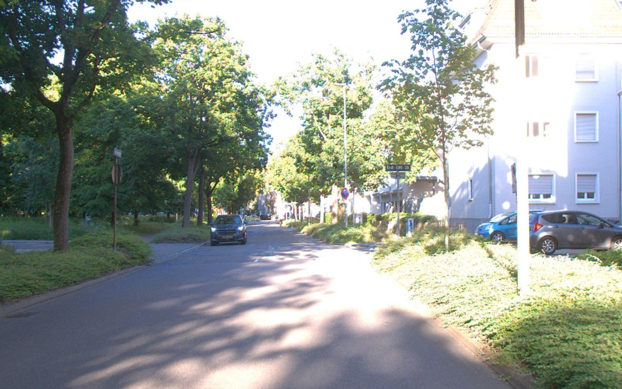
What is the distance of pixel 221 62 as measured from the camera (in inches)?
1590

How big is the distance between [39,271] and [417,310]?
7.85 m

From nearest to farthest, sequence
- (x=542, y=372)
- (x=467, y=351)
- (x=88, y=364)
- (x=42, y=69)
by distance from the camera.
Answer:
(x=542, y=372) → (x=88, y=364) → (x=467, y=351) → (x=42, y=69)

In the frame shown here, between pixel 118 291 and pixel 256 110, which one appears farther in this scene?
pixel 256 110

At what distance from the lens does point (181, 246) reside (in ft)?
110

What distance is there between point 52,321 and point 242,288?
4459 mm

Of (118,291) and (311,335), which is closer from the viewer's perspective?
(311,335)

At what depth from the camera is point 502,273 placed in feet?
32.0

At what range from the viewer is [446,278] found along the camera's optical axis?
11.6 meters

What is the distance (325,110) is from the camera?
168 ft

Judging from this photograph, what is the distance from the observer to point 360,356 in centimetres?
744

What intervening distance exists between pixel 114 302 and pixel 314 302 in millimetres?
3714

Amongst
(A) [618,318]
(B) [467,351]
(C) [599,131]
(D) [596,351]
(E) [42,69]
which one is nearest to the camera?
(D) [596,351]

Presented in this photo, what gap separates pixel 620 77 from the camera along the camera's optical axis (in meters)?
36.9

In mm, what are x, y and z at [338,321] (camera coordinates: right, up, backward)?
(394, -1746, -9979)

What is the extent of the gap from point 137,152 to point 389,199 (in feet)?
100.0

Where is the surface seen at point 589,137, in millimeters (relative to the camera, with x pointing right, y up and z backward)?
(14917, 2926, -36754)

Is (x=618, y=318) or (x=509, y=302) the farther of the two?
(x=509, y=302)

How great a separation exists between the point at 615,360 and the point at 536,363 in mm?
1601

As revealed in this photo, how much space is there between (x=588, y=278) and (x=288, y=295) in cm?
631

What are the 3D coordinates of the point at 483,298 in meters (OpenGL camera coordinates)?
(2.26, -1.30, -9.01)

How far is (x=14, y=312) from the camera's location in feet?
39.0

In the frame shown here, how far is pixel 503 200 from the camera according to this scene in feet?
119
